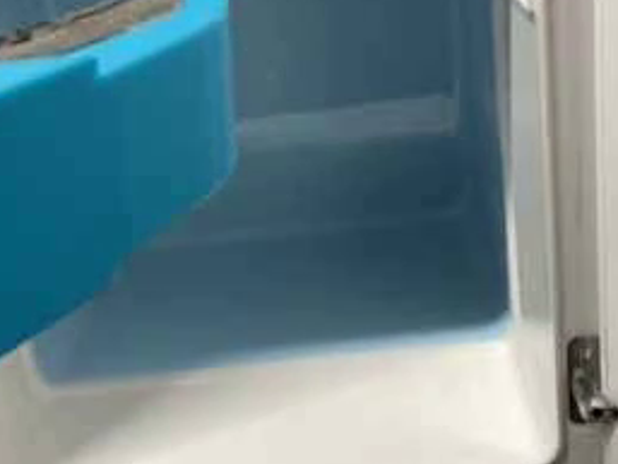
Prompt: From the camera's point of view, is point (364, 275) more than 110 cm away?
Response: no

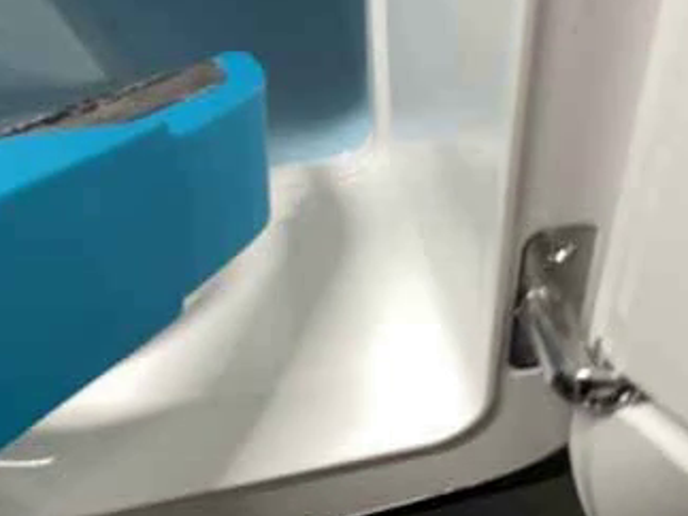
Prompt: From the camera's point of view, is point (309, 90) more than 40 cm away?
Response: no

